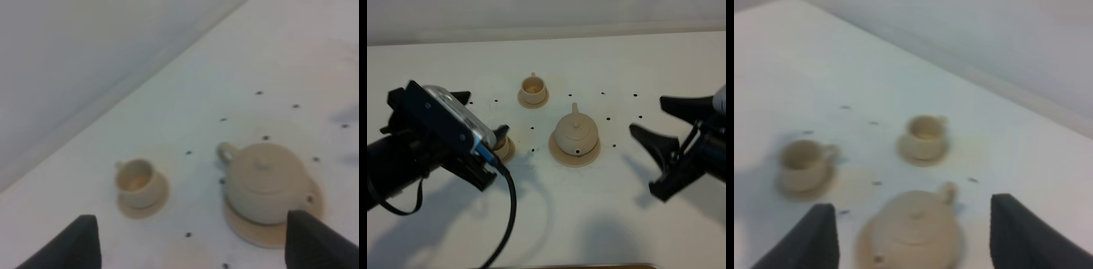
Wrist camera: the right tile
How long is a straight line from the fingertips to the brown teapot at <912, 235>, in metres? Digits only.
0.242
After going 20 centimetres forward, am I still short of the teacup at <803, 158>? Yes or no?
Yes
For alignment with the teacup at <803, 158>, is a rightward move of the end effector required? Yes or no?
No
